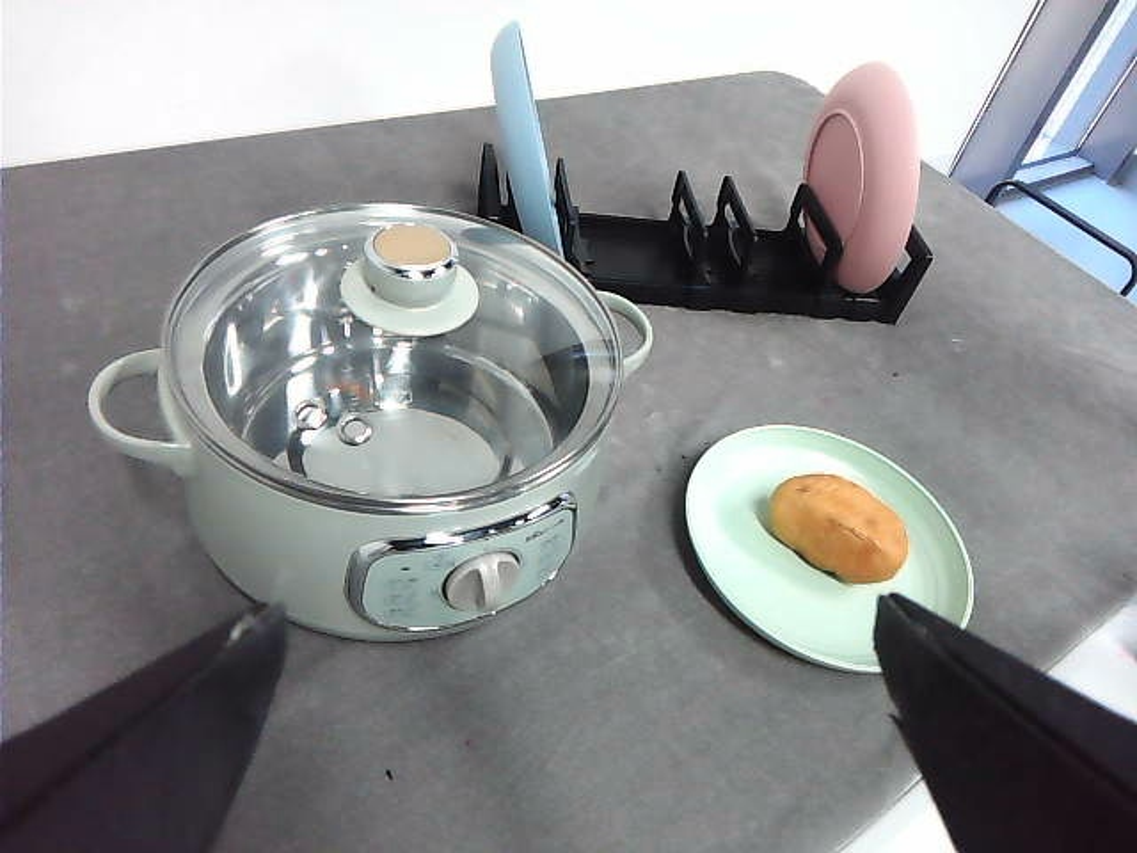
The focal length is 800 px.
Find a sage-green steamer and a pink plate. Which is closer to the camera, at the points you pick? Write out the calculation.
Sage-green steamer: pixel (382, 418), depth ≈ 53.8 cm
Pink plate: pixel (862, 169), depth ≈ 67.2 cm
Compare the depths: 53.8 < 67.2
Answer: sage-green steamer
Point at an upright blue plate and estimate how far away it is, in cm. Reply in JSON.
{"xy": [519, 134], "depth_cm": 59.2}
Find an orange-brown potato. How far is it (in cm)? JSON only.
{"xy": [835, 526], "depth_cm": 53.1}
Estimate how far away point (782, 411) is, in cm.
67.5
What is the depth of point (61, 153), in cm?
72.9
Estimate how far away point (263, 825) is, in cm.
38.9
